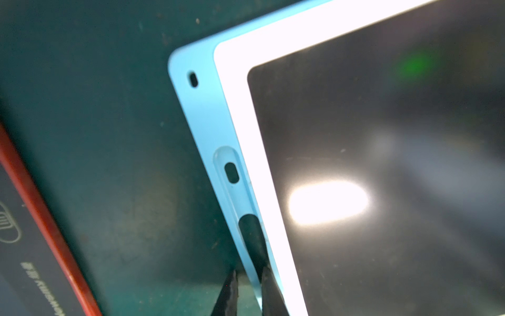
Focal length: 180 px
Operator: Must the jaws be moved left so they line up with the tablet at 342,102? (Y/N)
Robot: N.
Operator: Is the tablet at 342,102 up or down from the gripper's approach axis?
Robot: Up.
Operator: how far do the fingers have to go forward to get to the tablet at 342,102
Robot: Approximately 0.8 centimetres.
